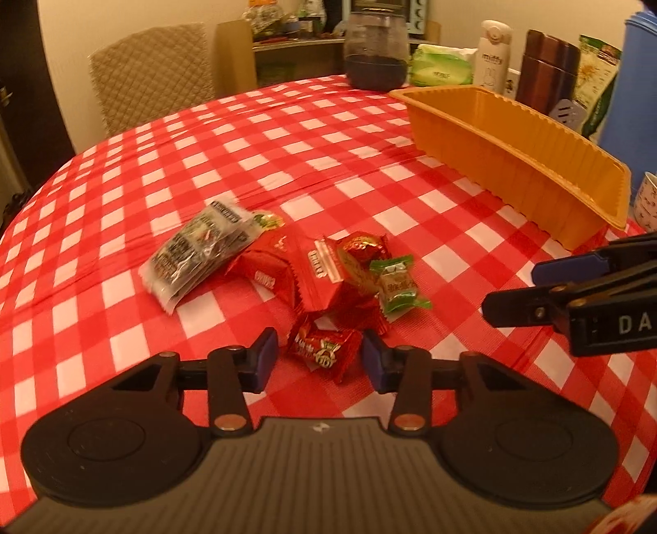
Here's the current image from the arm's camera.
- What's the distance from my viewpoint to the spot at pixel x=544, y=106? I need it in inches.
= 14.8
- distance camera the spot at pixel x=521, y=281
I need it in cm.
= 19.6
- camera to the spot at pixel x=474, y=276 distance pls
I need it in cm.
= 20.2
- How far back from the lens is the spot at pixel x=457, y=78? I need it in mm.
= 519
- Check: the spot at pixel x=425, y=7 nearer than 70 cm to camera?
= No
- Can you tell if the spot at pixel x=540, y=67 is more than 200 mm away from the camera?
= Yes
